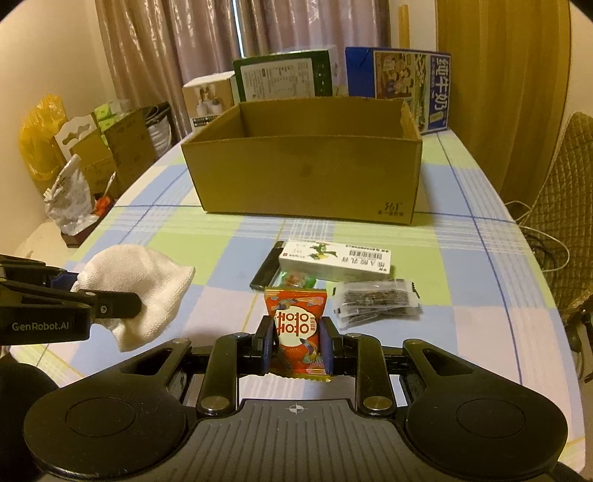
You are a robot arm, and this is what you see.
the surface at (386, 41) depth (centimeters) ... 110.1
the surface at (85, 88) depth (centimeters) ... 126.9
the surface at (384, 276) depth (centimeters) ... 29.1
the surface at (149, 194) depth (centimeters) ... 54.4
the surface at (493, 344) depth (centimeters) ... 23.0
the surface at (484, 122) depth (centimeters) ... 62.7
